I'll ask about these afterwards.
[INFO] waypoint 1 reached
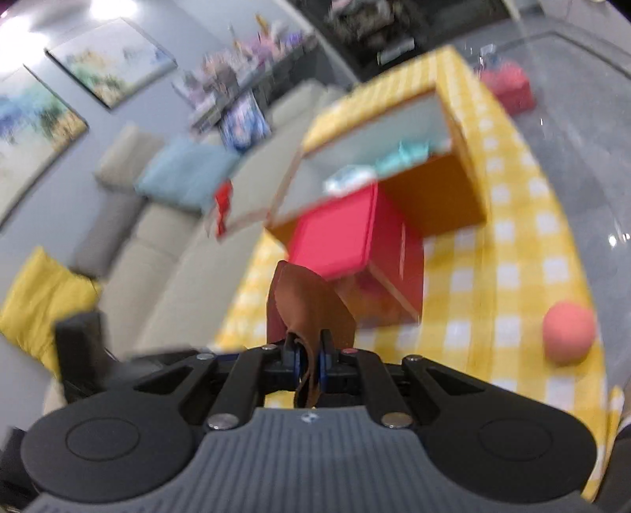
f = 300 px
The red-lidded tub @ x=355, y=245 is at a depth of 27.2 cm.
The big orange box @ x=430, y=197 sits 30.9 cm from the camera.
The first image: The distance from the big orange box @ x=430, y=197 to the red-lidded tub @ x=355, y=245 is 11.6 cm.
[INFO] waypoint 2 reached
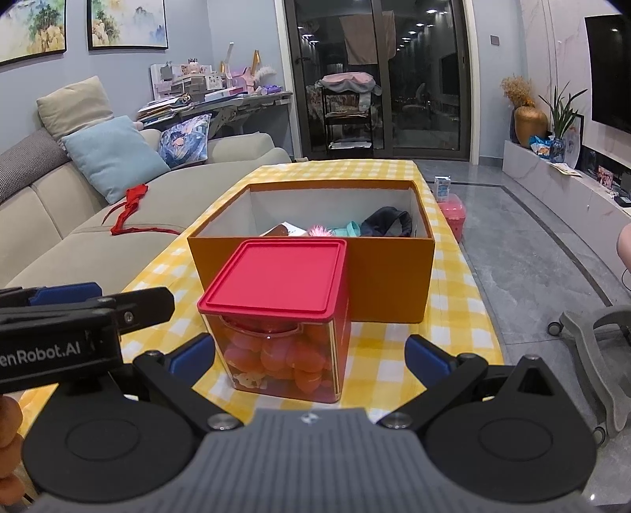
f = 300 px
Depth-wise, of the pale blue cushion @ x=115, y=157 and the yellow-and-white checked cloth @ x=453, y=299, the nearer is the yellow-and-white checked cloth.
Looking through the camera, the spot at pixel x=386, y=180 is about 46.0 cm away.
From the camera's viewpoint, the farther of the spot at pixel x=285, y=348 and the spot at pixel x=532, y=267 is the spot at pixel x=532, y=267.
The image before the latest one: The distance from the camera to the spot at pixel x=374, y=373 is 8.7 cm.
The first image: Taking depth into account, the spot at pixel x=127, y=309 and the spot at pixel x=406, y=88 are 126.4 cm apart.
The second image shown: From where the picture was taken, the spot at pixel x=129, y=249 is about 62.6 cm away.
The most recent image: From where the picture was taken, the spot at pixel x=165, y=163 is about 128.9 cm away.
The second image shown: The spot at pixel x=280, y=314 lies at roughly 21.8 cm from the camera.
